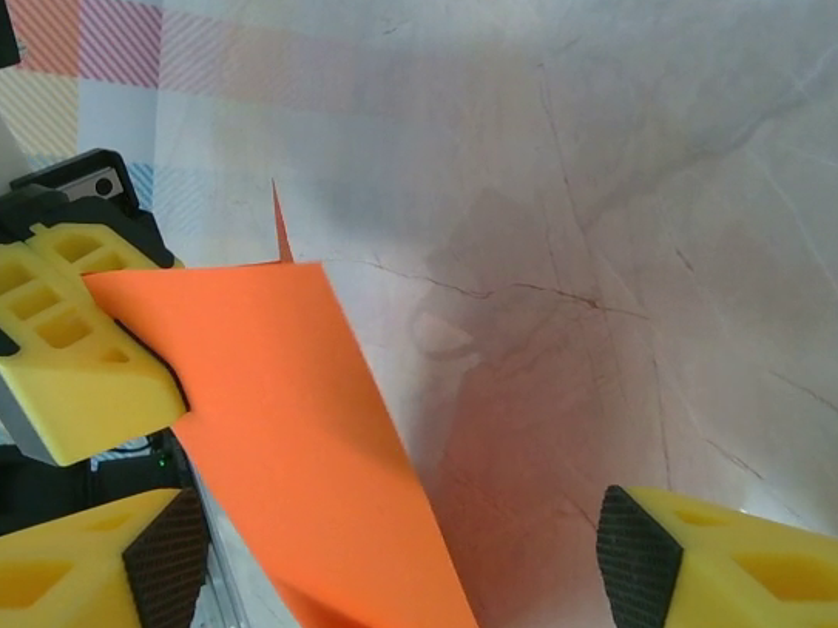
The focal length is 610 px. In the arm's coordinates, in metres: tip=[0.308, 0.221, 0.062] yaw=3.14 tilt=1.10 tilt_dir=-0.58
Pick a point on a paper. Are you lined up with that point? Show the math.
Paper: pixel (290, 428)
Spot straight below the gripper: (636, 470)
Offset right in the image: about -0.031 m
Offset up in the image: about 0.010 m
Image right, in the arm's axes = (cos(yaw), sin(yaw)) = (cos(3.14), sin(3.14)) = (-1.000, 0.002)
Image up, in the arm's axes = (-sin(yaw), cos(yaw)) = (-0.002, -1.000)
Move = offset right * image right + offset up * image up = -0.031 * (-1.000, 0.002) + 0.010 * (-0.002, -1.000) = (0.031, -0.010) m
New position = tip + move = (0.308, 0.221) + (0.031, -0.010) = (0.339, 0.211) m
Distance to move = sqrt(0.031^2 + (-0.010)^2) = 0.033 m
Lined up (within 0.02 m)? 0.033 >= 0.02, so no
